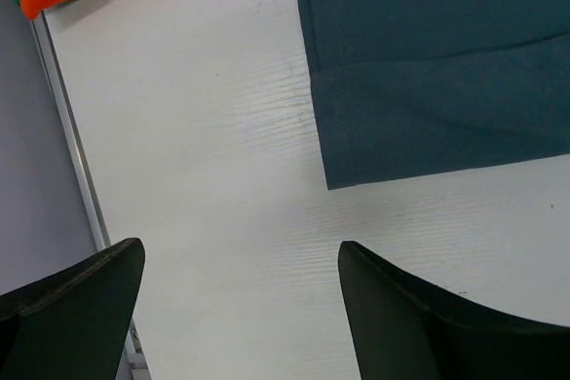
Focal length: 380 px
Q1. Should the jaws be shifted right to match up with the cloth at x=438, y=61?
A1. Yes

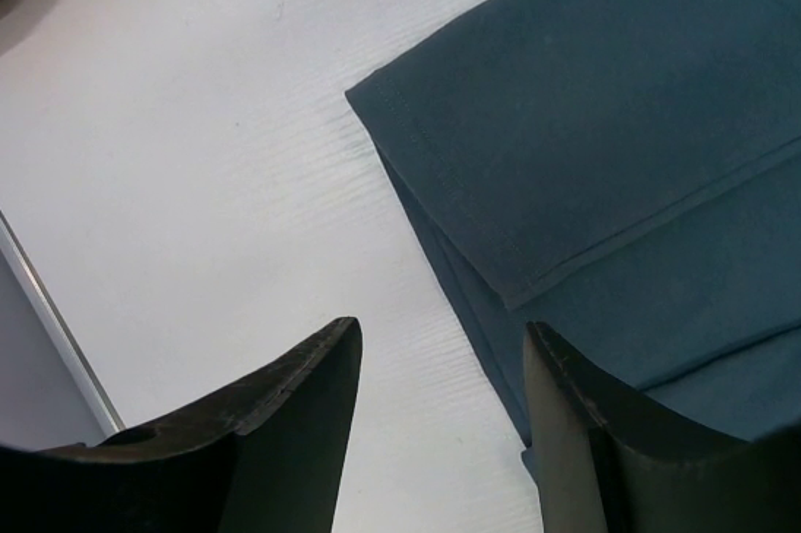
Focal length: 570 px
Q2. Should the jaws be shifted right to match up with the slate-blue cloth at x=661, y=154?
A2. Yes

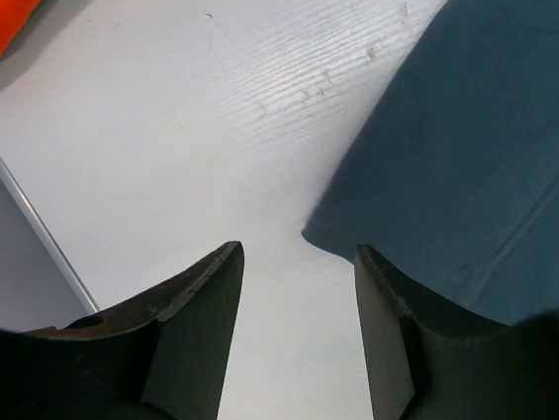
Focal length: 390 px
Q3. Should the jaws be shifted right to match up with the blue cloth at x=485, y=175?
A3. Yes

